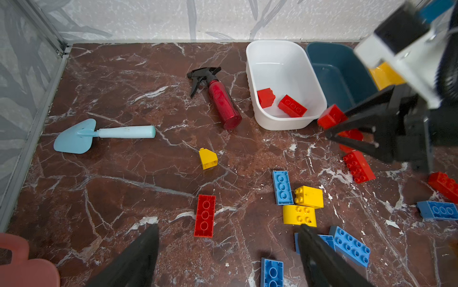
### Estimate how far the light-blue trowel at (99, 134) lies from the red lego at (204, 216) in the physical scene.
Best guess: 258 mm.

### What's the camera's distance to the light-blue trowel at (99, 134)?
The light-blue trowel at (99, 134) sits about 321 mm away.

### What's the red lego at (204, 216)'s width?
It measures about 32 mm.

